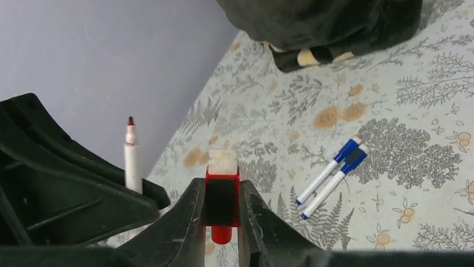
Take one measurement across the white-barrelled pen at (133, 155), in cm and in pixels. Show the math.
Real span ≈ 4.4 cm
Edges: (133, 119), (133, 190)
Span in the image = 190 - 119 = 71 px
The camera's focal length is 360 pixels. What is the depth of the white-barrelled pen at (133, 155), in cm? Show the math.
Depth = focal length * real span / span in the image = 360 * 4.4 / 71 = 22.3 cm
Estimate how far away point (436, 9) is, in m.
0.479
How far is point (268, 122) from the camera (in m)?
0.591
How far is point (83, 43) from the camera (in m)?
0.709
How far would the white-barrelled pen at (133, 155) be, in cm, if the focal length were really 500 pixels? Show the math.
Depth = focal length * real span / span in the image = 500 * 4.4 / 71 = 31.0 cm
